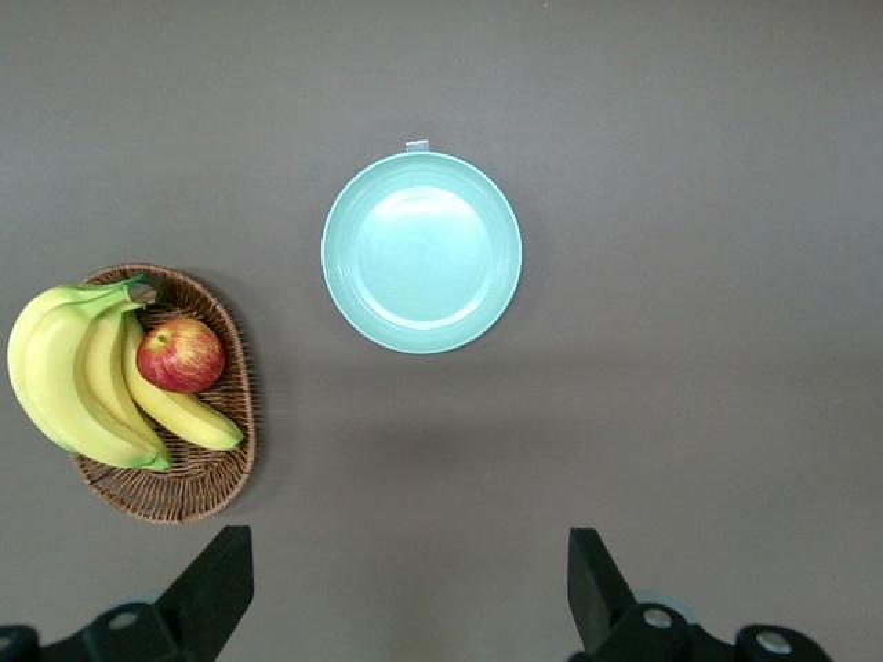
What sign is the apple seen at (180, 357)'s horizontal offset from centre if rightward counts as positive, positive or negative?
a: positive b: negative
b: negative

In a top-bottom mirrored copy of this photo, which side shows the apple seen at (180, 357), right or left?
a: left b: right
a: left

